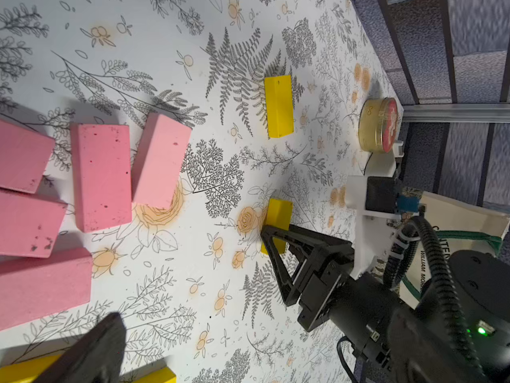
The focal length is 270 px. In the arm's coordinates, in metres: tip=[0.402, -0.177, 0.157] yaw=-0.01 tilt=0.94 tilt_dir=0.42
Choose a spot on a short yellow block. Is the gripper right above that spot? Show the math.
Short yellow block: pixel (278, 84)
Going straight down, the gripper lands at: (95, 234)
Offset right in the image ≈ 0.171 m
Offset up in the image ≈ 0.108 m
Image right, in the arm's axes = (cos(yaw), sin(yaw)) = (cos(-0.01), sin(-0.01)) = (1.000, -0.010)
Image up, in the arm's axes = (-sin(yaw), cos(yaw)) = (0.010, 1.000)
Move = offset right × image right + offset up × image up = 0.171 × (1.000, -0.010) + 0.108 × (0.010, 1.000) = (0.172, 0.106) m
Target = tip + move = (0.402, -0.177) + (0.172, 0.106) = (0.574, -0.071) m
Distance to move = √(0.172² + 0.106²) = 0.202 m
Lined up (within 0.02 m)? 0.202 ≥ 0.02, so no
